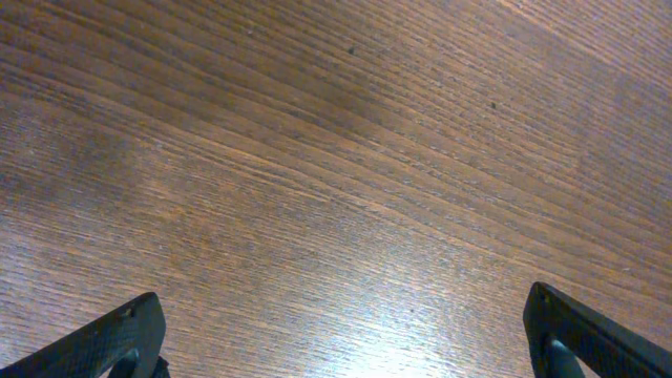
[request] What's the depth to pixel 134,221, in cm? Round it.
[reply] Around 13cm.
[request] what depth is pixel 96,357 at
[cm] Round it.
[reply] The camera is 6cm from pixel 96,357.
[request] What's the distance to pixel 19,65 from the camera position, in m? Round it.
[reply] I'd say 0.11m.
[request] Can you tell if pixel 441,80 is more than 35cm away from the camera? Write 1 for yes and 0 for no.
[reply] 0
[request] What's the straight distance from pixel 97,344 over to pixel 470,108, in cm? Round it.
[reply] Looks like 15cm.
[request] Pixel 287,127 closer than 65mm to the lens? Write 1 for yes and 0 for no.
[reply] 0
